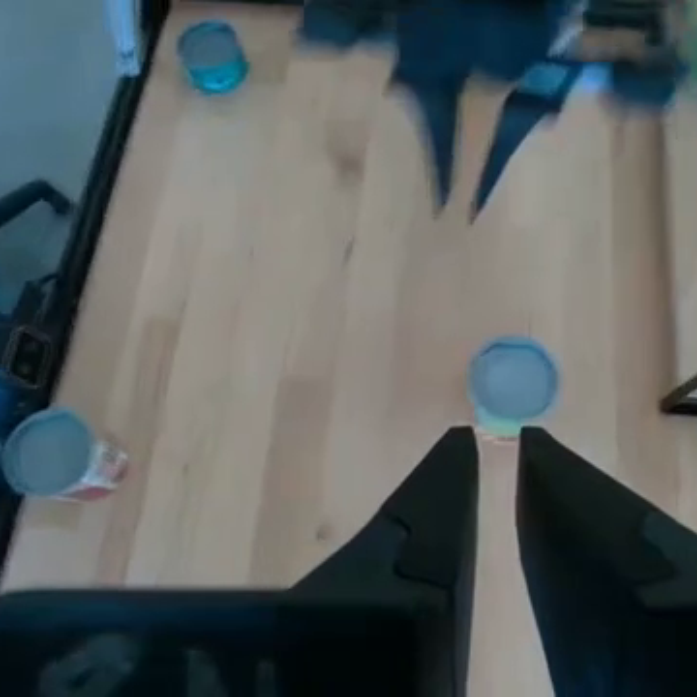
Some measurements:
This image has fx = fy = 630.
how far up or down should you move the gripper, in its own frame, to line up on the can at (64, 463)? down 18.6 cm
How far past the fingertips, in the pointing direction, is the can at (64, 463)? about 29.7 cm
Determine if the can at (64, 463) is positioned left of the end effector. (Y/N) Y
